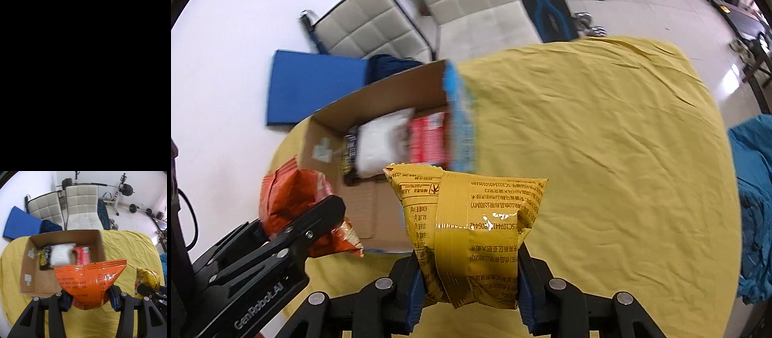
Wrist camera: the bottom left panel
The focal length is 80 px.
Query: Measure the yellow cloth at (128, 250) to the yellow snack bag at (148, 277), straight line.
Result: 34.4 centimetres
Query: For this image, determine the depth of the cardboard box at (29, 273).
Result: 30.3 centimetres
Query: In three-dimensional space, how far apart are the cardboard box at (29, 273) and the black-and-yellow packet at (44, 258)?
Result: 10.8 centimetres
